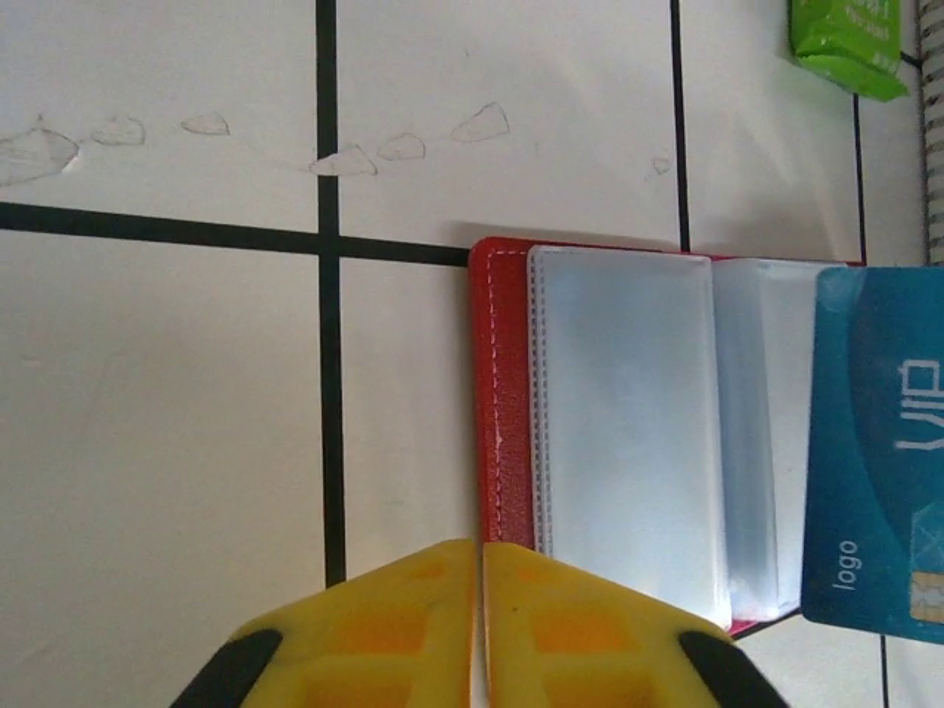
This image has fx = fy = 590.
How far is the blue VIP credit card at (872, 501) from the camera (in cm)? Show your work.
True size ~ 8.6 cm
Endpoints: (872, 269), (872, 630)
Size in the image = 630 - 269 = 361 px
Distance = focal length * true size / size in the image = 590 * 8.6 / 361 = 14.1 cm
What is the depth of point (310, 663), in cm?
5.9
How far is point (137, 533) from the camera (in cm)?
8.9
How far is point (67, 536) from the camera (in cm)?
8.5
